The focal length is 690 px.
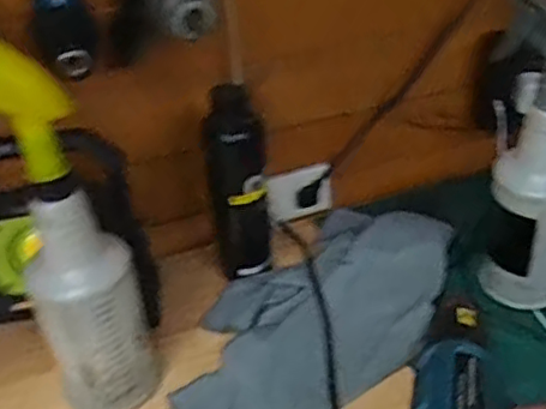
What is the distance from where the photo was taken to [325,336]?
0.69m

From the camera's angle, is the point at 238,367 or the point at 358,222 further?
the point at 358,222

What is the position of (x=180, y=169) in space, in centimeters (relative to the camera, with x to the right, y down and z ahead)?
(-9.8, -3.7, 75.4)

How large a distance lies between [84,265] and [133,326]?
7.6 cm

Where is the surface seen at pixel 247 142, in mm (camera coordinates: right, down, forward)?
(-24, -60, 669)

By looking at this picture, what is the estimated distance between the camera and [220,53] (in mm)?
700

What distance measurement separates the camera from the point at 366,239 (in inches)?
29.90

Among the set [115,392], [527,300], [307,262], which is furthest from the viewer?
[307,262]

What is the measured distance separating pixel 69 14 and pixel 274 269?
327 millimetres

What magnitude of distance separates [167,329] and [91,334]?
0.444 ft

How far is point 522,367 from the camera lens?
0.65 metres

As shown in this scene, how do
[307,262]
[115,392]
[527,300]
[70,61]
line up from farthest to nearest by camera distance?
[307,262], [527,300], [115,392], [70,61]

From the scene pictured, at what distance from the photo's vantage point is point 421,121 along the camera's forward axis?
0.87m

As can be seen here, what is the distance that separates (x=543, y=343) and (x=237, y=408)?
29.9 cm

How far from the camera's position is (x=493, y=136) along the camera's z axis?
2.849 ft

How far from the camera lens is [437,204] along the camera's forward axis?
80.3 cm

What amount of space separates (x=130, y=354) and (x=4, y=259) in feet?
0.55

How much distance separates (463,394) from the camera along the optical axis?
1.719ft

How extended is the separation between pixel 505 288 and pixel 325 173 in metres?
0.28

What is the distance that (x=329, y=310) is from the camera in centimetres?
71.3

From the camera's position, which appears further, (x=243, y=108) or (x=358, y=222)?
(x=358, y=222)

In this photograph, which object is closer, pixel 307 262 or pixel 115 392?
pixel 115 392

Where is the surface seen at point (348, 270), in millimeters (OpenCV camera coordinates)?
(81, 70, 733)
